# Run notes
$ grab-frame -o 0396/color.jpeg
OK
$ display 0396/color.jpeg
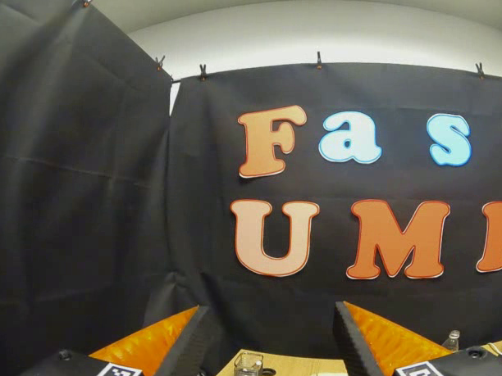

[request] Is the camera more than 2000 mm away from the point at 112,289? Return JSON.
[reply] {"result": false}
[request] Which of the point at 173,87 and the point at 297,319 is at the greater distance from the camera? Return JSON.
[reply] {"result": "point at 173,87"}
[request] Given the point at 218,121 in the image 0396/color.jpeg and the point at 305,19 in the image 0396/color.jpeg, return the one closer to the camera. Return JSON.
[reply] {"result": "point at 218,121 in the image 0396/color.jpeg"}
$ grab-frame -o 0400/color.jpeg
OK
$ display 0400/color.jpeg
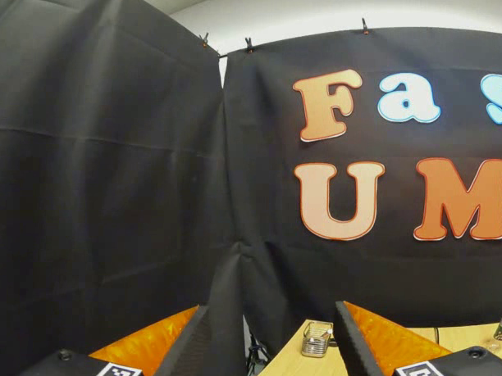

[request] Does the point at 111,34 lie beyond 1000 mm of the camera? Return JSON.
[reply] {"result": false}
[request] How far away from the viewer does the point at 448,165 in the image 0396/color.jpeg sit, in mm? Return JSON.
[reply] {"result_mm": 684}
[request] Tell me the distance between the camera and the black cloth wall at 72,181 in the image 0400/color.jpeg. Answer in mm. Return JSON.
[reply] {"result_mm": 507}
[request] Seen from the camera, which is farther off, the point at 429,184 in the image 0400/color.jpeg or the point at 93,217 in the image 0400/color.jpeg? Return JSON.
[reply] {"result": "point at 429,184 in the image 0400/color.jpeg"}
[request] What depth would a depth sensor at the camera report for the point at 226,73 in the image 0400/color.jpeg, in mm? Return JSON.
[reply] {"result_mm": 1090}
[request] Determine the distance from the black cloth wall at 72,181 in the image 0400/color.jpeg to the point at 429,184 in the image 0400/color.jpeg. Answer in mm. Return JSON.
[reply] {"result_mm": 977}
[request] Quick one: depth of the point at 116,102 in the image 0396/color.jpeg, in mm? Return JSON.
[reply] {"result_mm": 776}
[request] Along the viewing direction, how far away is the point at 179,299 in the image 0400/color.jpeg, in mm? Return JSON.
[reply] {"result_mm": 755}
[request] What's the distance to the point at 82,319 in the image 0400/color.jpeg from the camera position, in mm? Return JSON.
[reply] {"result_mm": 464}
